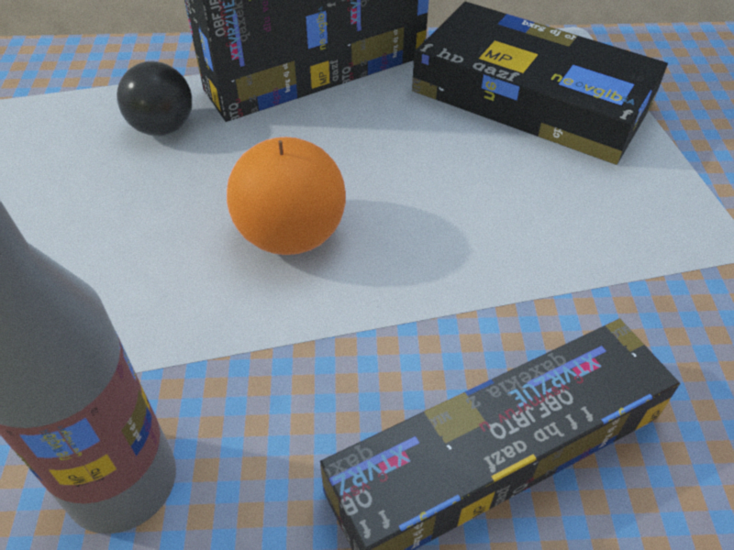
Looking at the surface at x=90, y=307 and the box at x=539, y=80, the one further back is the box at x=539, y=80.
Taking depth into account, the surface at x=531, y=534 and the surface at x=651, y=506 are 67 millimeters apart.
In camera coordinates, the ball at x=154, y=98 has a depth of 525 millimeters.
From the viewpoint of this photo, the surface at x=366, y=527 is 325 millimeters away.
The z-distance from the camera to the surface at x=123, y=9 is 949 millimeters.
